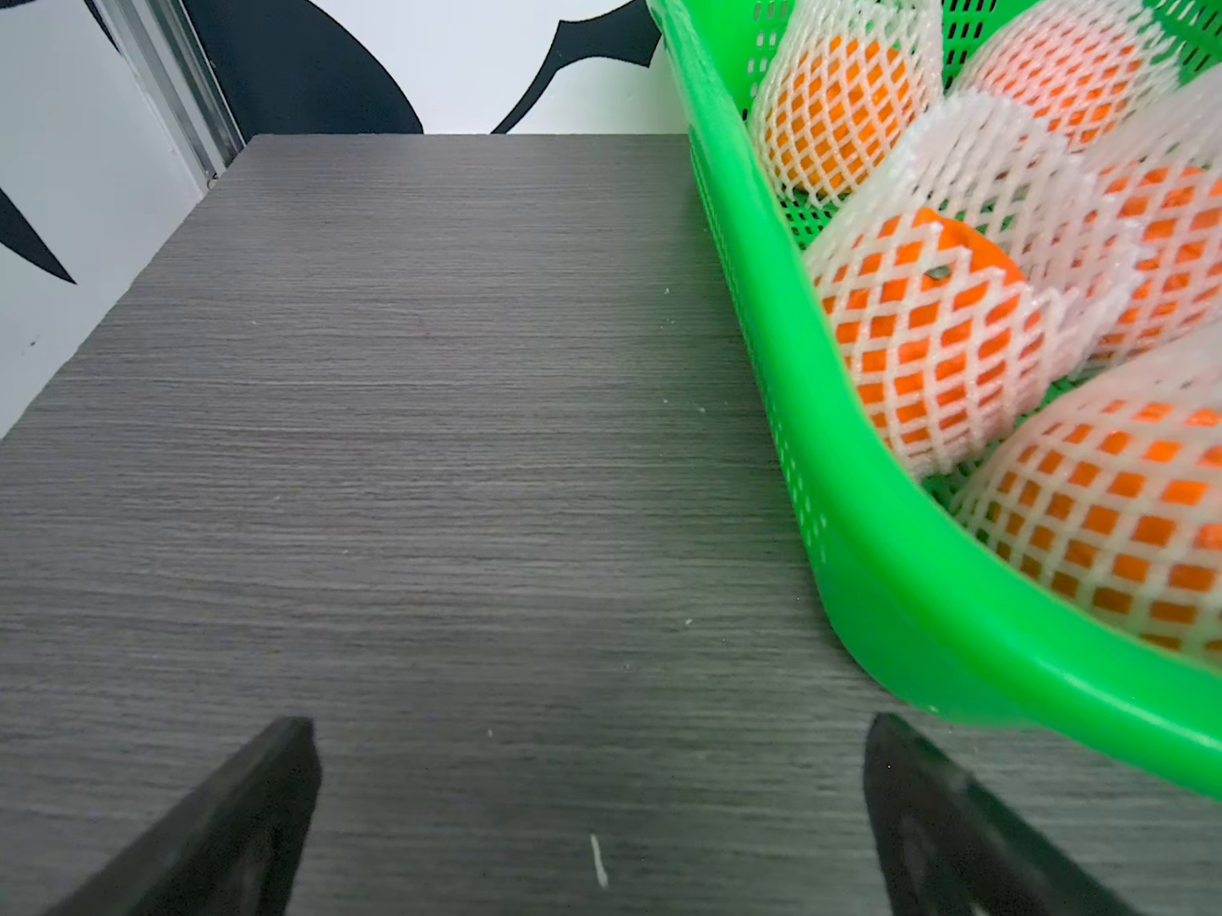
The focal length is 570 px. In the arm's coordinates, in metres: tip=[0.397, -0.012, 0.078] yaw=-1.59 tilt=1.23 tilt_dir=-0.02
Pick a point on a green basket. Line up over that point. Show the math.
Green basket: pixel (957, 631)
Where the gripper would land: (579, 832)
Gap right in the image ≈ 0.060 m
Gap up in the image ≈ 0.010 m
Image right, in the arm's axes = (cos(yaw), sin(yaw)) = (cos(-1.59), sin(-1.59)) = (-0.019, -1.000)
Image up, in the arm's axes = (-sin(yaw), cos(yaw)) = (1.000, -0.019)
Move = gap right · image right + gap up · image up = 0.060 · (-0.019, -1.000) + 0.010 · (1.000, -0.019) = (0.009, -0.060) m
New position = tip + move = (0.397, -0.012) + (0.009, -0.060) = (0.406, -0.072) m
Length of the move = √(0.009² + (-0.060)²) = 0.061 m
Lined up already (within 0.02 m)? 0.061 ≥ 0.02, so no
